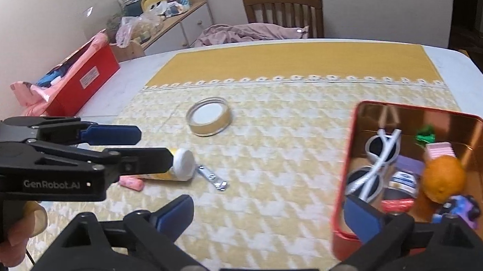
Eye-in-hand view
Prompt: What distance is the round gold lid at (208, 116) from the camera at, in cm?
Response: 41.3 centimeters.

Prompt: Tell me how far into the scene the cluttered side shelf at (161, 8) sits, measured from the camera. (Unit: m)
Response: 1.010 meters.

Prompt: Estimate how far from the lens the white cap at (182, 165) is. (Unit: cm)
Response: 31.9 centimeters.

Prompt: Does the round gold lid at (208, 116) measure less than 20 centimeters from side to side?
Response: Yep.

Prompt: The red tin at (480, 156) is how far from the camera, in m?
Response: 0.247 meters.

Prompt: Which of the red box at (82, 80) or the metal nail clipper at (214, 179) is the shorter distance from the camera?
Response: The metal nail clipper.

